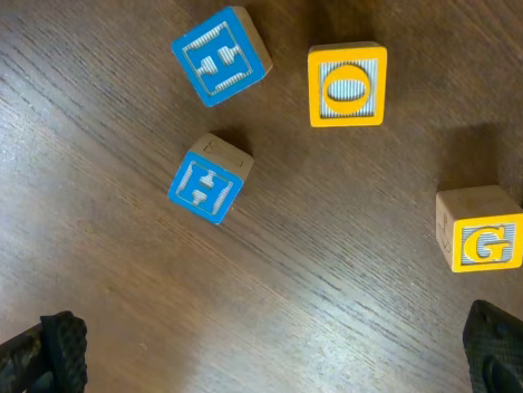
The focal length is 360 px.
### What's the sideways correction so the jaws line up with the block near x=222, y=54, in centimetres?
1.6 cm left

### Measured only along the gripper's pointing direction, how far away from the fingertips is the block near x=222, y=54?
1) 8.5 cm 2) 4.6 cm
1)

